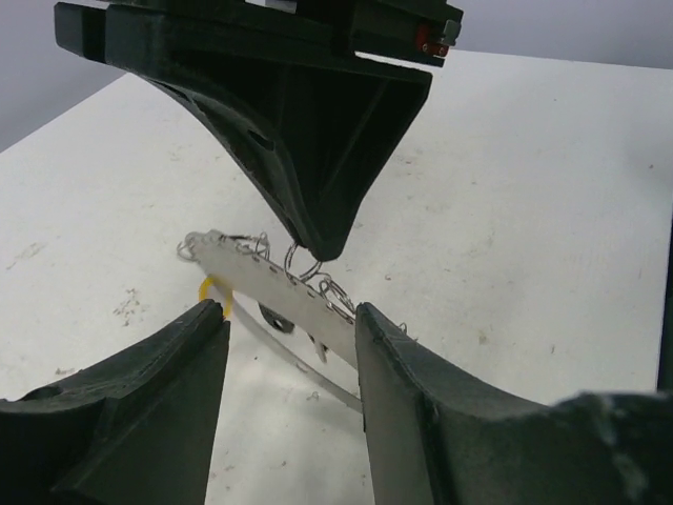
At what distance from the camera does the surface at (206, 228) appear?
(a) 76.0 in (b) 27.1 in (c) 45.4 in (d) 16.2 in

d

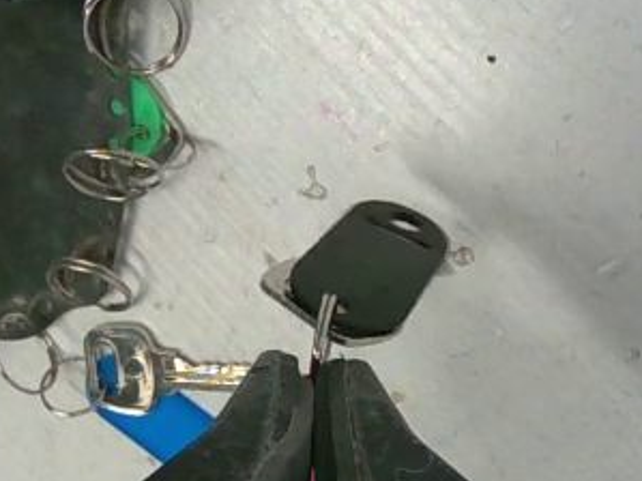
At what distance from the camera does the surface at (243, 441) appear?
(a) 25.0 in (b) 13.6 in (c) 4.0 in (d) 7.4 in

c

